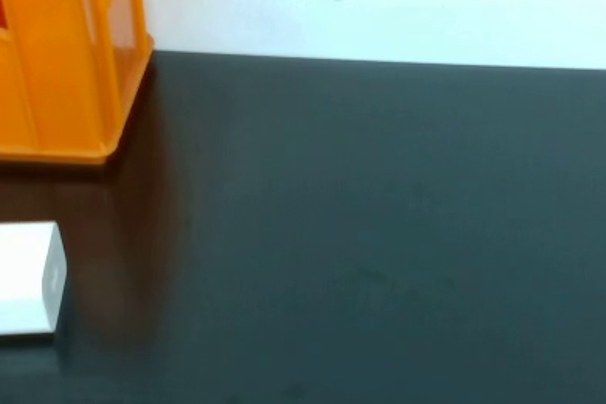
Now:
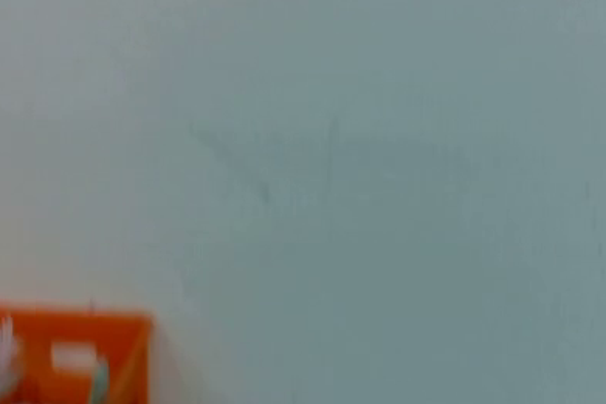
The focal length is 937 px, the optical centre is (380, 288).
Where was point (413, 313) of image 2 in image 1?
out of view
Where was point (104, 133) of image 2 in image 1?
out of view
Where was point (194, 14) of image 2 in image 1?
out of view
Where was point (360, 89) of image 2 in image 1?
out of view
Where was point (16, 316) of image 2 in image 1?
out of view
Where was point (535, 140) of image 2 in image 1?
out of view
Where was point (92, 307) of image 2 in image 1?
out of view
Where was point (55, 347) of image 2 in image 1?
out of view
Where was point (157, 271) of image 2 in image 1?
out of view
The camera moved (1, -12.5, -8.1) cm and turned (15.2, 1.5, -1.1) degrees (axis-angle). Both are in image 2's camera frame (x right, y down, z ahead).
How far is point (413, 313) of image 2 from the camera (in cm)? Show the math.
Same point in image 1: out of view, so can't triangulate
Depth ≈ 63.4 cm
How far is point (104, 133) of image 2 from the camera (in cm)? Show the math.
Same point in image 1: out of view, so can't triangulate
Depth ≈ 58.0 cm
